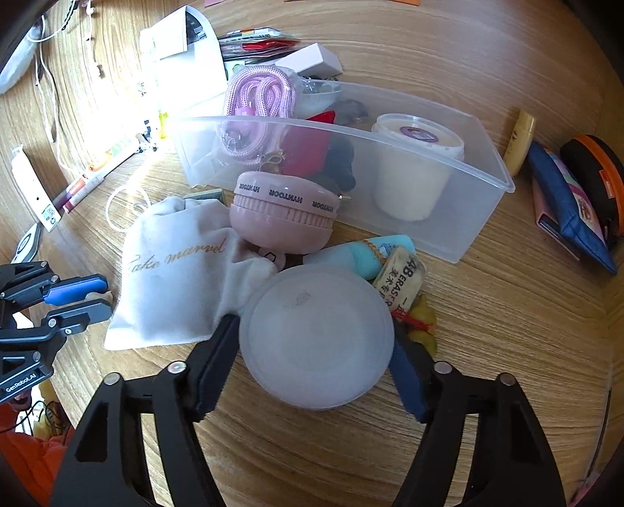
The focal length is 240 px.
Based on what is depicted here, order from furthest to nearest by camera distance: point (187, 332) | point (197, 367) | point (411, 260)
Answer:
1. point (411, 260)
2. point (187, 332)
3. point (197, 367)

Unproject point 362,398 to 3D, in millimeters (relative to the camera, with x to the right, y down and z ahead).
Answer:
(26, 68, 103)

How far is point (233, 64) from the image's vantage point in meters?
0.246

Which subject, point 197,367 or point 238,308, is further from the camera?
point 238,308

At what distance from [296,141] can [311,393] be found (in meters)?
0.136

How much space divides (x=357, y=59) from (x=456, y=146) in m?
0.269

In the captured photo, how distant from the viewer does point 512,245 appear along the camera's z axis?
16.2 centimetres

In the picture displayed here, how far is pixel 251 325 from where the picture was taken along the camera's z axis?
0.325ft

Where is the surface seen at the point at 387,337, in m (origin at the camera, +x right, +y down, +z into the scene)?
(0.033, 0.032, 0.093)

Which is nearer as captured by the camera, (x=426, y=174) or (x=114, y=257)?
(x=426, y=174)

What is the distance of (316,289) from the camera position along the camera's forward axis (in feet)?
0.349

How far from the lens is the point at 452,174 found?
10.5 centimetres

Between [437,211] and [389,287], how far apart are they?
2.21 inches

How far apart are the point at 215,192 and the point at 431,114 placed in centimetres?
23.0

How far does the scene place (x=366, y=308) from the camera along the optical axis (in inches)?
3.94

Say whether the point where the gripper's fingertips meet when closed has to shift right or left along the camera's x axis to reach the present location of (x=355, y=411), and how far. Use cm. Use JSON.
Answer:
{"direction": "right", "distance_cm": 2.1}

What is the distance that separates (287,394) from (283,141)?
14.0 cm

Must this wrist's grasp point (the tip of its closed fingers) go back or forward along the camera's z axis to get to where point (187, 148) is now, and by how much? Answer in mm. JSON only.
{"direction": "forward", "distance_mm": 53}

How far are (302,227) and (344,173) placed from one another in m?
0.051

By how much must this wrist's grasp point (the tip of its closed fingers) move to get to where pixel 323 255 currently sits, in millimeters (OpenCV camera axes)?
(7, -39, 10)

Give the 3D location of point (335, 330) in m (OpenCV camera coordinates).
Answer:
(0.011, 0.029, 0.096)

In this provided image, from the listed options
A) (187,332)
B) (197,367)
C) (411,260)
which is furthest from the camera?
(411,260)

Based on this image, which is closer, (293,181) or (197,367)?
(197,367)

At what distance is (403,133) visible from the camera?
0.453 ft

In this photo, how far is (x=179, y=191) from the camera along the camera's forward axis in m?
0.219

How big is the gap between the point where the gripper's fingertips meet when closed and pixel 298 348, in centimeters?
3.7

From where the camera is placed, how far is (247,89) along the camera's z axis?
0.198 meters
